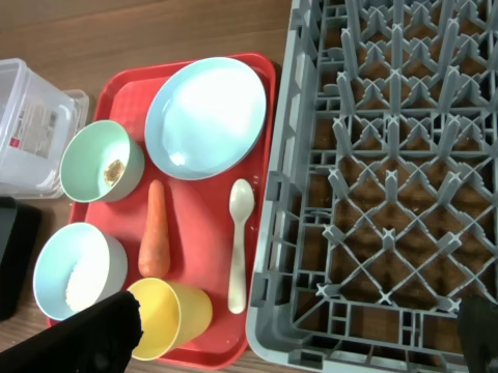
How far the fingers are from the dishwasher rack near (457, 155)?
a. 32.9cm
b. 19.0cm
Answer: a
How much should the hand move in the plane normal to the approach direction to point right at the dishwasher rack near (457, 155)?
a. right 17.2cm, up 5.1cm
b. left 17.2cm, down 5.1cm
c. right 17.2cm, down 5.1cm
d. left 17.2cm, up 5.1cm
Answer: c
